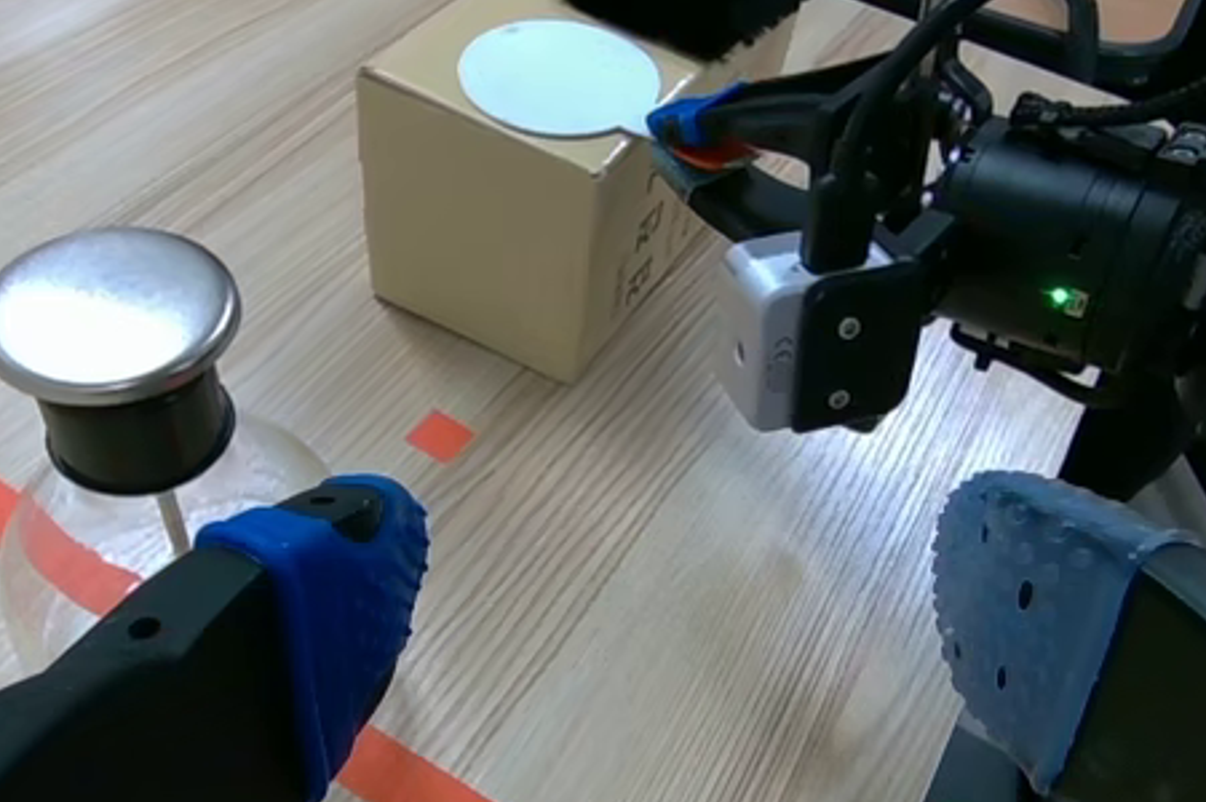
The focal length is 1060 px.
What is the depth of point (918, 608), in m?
0.367
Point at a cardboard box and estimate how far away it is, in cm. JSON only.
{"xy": [520, 241], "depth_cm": 37.5}
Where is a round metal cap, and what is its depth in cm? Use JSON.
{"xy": [102, 316], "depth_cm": 20.7}
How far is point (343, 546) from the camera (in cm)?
11.2
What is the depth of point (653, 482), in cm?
39.0
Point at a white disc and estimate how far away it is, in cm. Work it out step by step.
Position in the image: (544, 76)
Opposite edges: (461, 77), (659, 77)
Apparent span = 659 - 461 = 198 px
Real span ≈ 6.8 cm
Depth = focal length * real span / apparent span = 1060 * 6.8 / 198 = 36.4 cm
